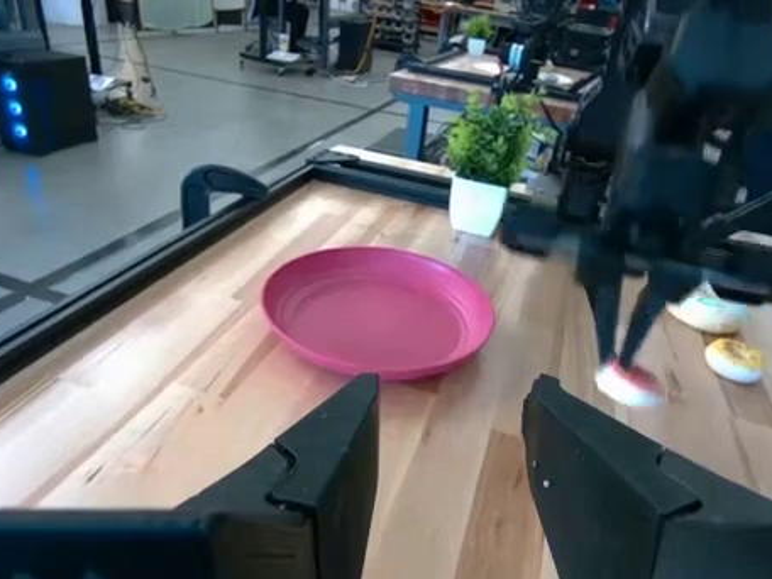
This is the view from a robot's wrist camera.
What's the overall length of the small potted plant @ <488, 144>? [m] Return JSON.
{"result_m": 0.151}
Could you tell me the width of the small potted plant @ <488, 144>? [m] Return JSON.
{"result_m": 0.092}
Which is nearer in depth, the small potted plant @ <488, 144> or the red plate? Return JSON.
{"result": "red plate"}
